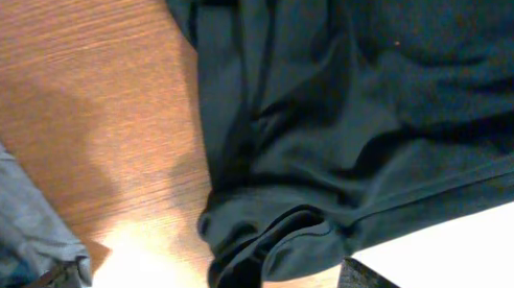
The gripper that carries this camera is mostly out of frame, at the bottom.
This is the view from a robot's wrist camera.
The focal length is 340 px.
approach-axis distance from the jaw tips to the rolled cuff at pixel (258, 257) = 18.1 cm.
the rolled cuff at pixel (258, 257) side-to-side offset from the gripper axis = 4.5 cm to the right.
